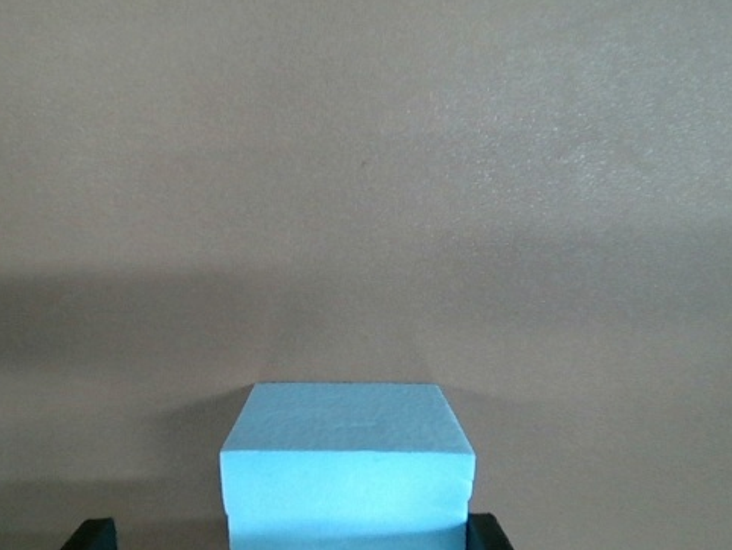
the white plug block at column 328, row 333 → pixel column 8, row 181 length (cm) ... not in the image
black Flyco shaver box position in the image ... black Flyco shaver box not visible
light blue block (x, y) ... column 345, row 529
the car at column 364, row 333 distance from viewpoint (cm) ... can't see any car
